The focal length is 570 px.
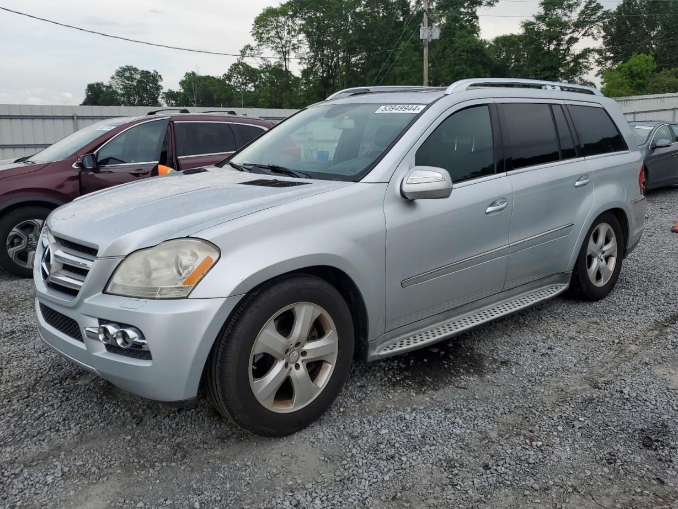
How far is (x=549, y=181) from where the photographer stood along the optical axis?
415 centimetres

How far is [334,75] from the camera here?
6350cm

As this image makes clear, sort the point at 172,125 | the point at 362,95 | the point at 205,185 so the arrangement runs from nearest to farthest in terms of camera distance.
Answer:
the point at 205,185 < the point at 362,95 < the point at 172,125

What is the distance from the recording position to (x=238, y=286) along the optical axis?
99.0 inches

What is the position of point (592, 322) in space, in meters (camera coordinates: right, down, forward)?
(2.00, 0.54, 4.51)

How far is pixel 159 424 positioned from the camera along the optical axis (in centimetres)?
302

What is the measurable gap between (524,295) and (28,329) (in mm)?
3779

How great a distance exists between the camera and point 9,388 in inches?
135

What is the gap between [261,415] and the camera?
271cm

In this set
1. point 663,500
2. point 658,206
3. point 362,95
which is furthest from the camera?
point 658,206

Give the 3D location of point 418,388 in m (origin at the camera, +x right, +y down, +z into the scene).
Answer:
(0.47, 0.80, 3.42)

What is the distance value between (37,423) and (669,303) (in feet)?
16.0

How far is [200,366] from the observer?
2.51 meters

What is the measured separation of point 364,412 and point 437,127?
5.66 feet

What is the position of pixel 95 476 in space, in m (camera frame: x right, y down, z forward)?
(-1.09, 1.00, 2.58)

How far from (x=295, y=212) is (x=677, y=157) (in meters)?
11.3

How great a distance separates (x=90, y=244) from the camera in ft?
8.74

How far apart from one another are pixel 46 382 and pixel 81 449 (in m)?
0.91

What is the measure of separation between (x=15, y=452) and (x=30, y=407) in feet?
1.59

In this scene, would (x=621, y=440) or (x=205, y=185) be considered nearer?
(x=621, y=440)

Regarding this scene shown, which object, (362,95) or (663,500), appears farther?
(362,95)

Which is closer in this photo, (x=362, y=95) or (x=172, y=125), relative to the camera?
(x=362, y=95)

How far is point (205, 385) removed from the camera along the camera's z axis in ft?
8.83
